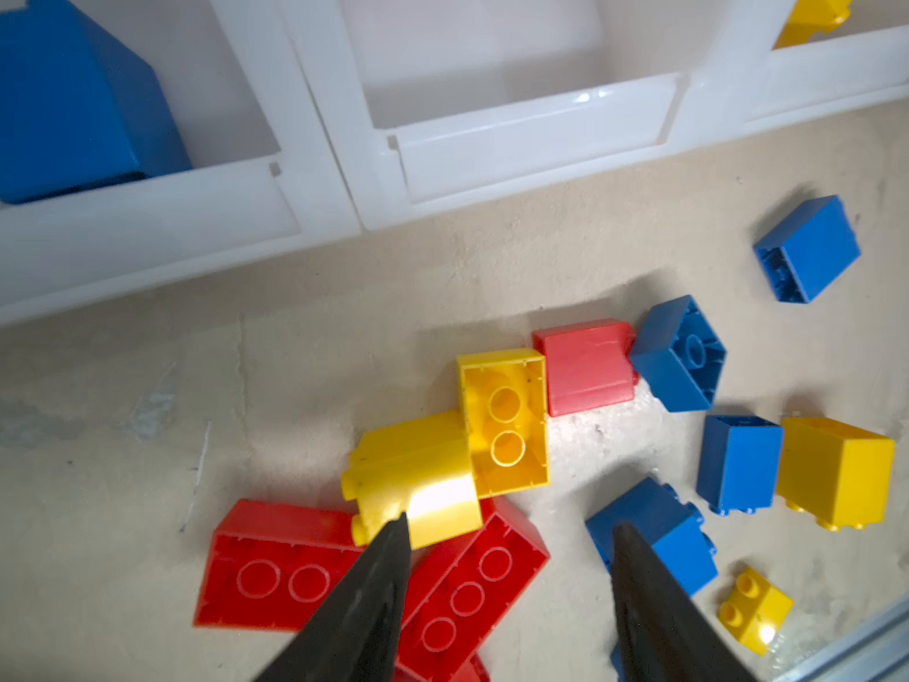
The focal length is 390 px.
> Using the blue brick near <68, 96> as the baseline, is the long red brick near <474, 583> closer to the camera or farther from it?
Farther
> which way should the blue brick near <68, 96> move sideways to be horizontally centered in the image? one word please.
Right
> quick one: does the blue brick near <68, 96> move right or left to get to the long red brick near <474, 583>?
Right
